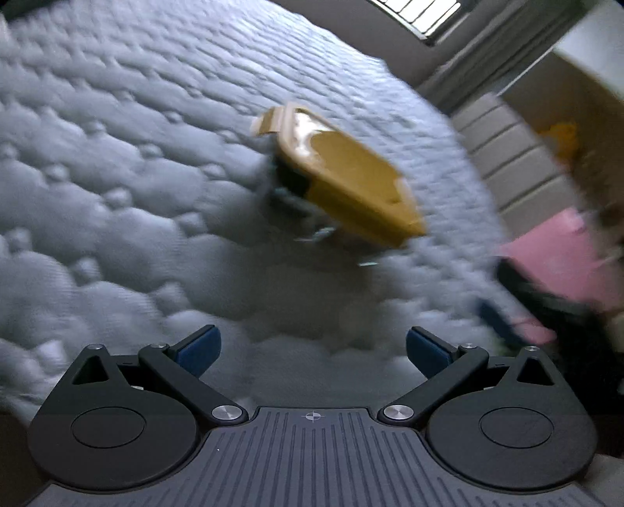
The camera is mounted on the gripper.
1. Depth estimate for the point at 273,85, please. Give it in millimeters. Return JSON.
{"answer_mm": 439}
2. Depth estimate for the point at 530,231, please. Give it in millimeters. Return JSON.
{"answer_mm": 672}
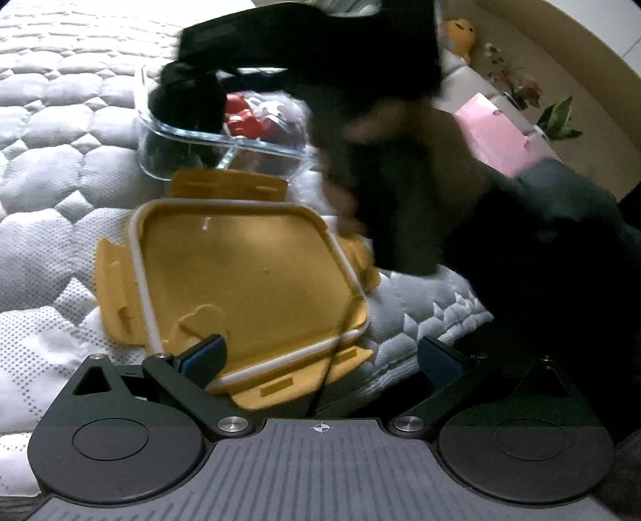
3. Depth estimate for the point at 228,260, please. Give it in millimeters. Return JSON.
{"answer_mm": 202}
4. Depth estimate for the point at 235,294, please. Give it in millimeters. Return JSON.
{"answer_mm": 191}
